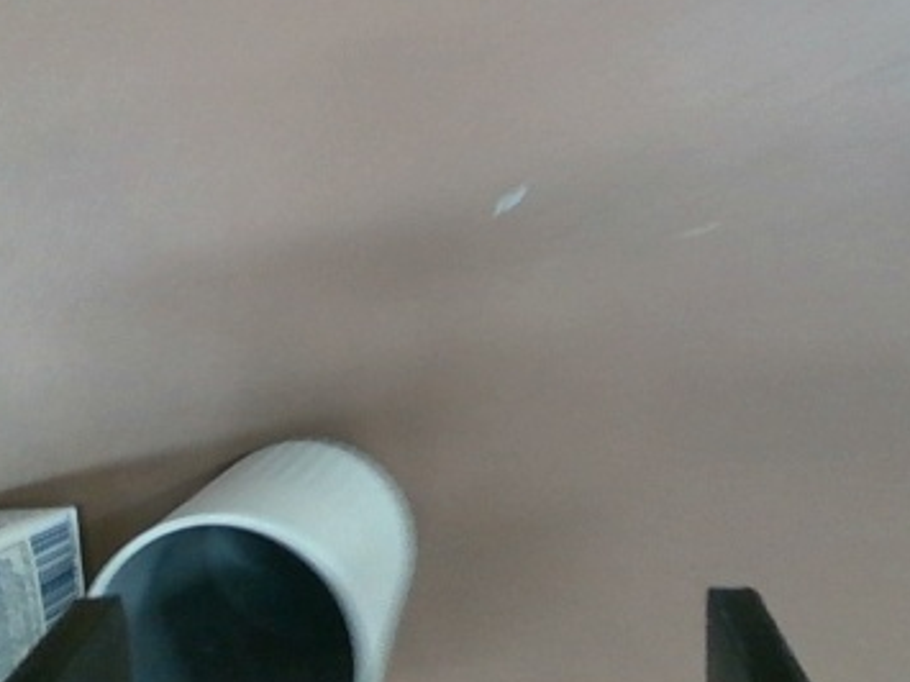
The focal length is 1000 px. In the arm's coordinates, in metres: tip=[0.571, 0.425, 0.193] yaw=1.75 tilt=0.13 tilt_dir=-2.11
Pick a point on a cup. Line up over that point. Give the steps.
Cup: at (265, 590)
Spot straight below the gripper: (504, 400)
Error right in the picture ≈ -0.080 m
Error up in the picture ≈ -0.062 m
Picture right, in the arm's axes = (cos(yaw), sin(yaw)) = (cos(1.75), sin(1.75)) = (-0.178, 0.984)
Picture up, in the arm's axes = (-sin(yaw), cos(yaw)) = (-0.984, -0.178)
Move = error right × picture right + error up × picture up = -0.080 × (-0.178, 0.984) + (-0.062) × (-0.984, -0.178) = (0.075, -0.068) m
Target = tip + move = (0.571, 0.425) + (0.075, -0.068) = (0.646, 0.357) m
Length of the move = √(0.075² + (-0.068)²) = 0.101 m
Lined up before moving (within 0.02 m)? 0.101 ≥ 0.02, so no
